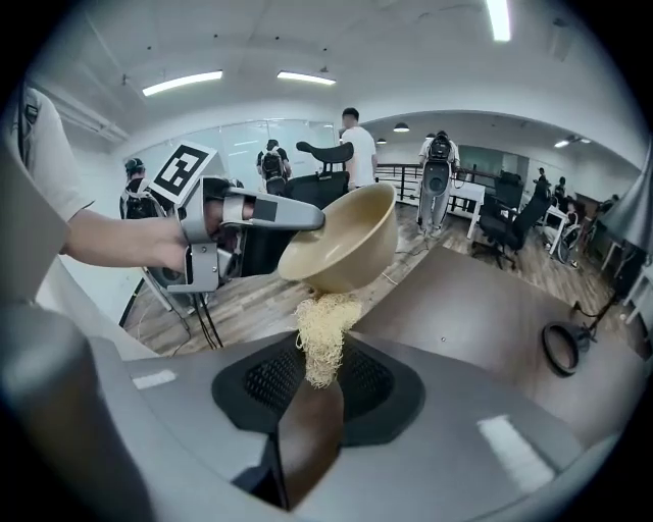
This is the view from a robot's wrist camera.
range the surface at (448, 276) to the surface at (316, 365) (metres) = 0.43
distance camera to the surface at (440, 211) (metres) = 1.70
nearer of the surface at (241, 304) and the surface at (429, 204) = surface at (241, 304)
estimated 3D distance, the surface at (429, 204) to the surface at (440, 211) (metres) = 0.18
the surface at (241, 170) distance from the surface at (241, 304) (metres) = 2.91
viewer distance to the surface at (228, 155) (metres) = 2.53
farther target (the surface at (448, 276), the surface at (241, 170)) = surface at (241, 170)
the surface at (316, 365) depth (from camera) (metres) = 0.09
